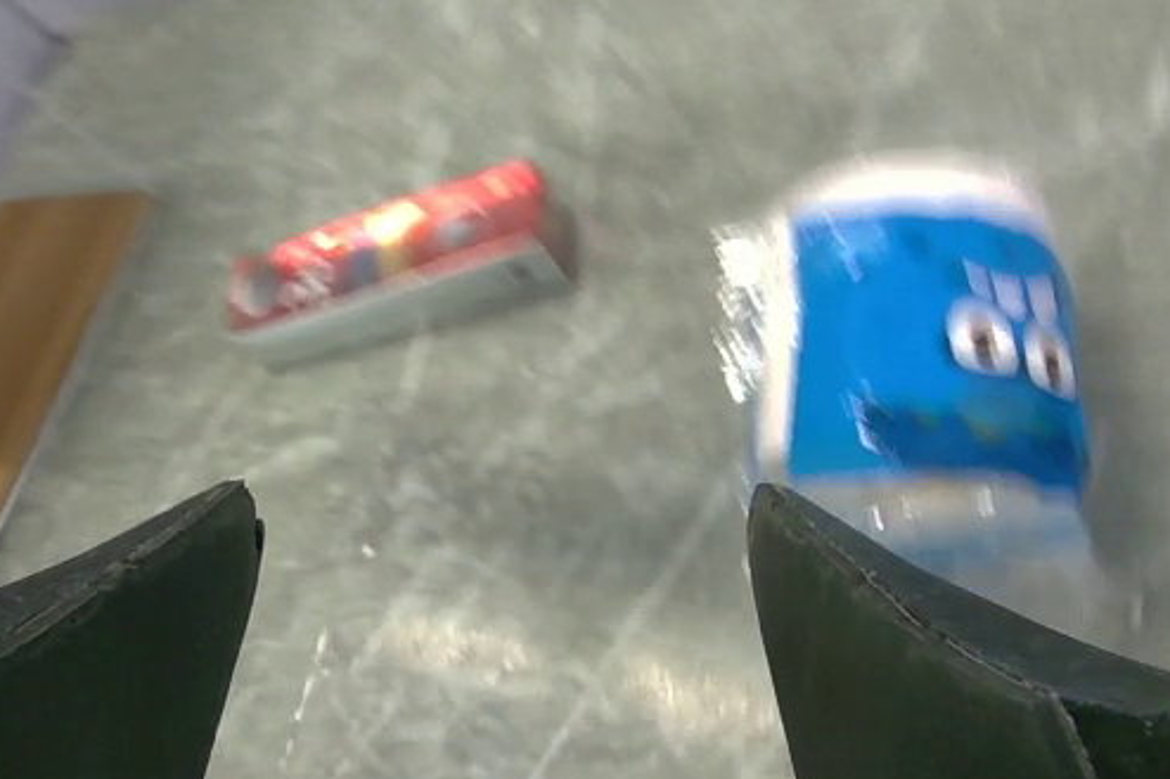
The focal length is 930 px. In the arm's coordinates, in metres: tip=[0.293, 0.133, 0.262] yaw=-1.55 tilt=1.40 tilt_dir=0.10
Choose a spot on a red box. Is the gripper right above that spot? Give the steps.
Red box: pixel (470, 245)
Spot straight below the gripper: (804, 742)
Offset right in the image ≈ -0.128 m
Offset up in the image ≈ 0.243 m
Image right, in the arm's axes = (cos(yaw), sin(yaw)) = (cos(-1.55), sin(-1.55)) = (0.021, -1.000)
Image up, in the arm's axes = (-sin(yaw), cos(yaw)) = (1.000, 0.021)
Move = offset right × image right + offset up × image up = -0.128 × (0.021, -1.000) + 0.243 × (1.000, 0.021) = (0.240, 0.133) m
Target = tip + move = (0.293, 0.133) + (0.240, 0.133) = (0.533, 0.266) m
Distance to move = √(0.240² + 0.133²) = 0.274 m
Lined up (within 0.02 m)? 0.274 ≥ 0.02, so no
